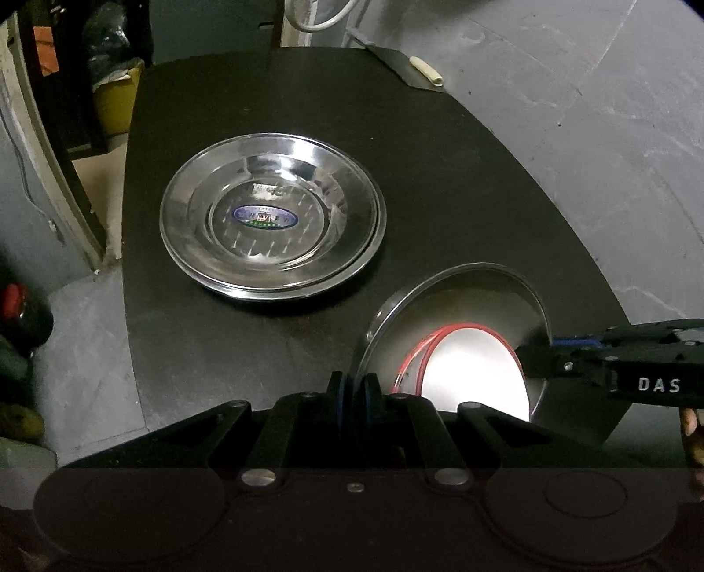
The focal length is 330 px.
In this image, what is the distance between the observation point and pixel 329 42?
2.073ft

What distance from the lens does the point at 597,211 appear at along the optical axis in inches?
12.19

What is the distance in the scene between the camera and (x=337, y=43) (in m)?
0.641

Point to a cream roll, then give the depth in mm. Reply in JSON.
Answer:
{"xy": [424, 71], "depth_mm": 447}

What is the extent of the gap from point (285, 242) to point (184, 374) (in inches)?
4.47

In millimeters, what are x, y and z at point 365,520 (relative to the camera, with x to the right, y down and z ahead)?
(2, 36, 46)

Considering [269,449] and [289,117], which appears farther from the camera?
[289,117]

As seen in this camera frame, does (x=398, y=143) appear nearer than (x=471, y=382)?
No

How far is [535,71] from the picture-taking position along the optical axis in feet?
0.994

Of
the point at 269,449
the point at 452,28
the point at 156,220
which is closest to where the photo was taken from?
the point at 269,449

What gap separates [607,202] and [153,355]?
0.469 meters

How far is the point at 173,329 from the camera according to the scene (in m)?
0.190

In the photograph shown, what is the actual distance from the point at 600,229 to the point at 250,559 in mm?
440

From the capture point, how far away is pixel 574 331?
0.877ft

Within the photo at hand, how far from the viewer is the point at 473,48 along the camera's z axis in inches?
14.47

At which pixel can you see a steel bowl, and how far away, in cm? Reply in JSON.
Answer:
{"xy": [461, 299], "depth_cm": 15.2}

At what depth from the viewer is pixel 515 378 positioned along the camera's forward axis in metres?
0.155

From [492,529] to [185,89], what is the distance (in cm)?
48.1

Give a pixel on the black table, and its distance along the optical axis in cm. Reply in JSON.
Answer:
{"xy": [439, 176], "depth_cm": 32.0}

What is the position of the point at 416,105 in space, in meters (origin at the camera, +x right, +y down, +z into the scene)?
(0.085, -0.273, 0.392)

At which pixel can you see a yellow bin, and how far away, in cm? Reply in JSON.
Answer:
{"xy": [114, 101], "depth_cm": 100.5}
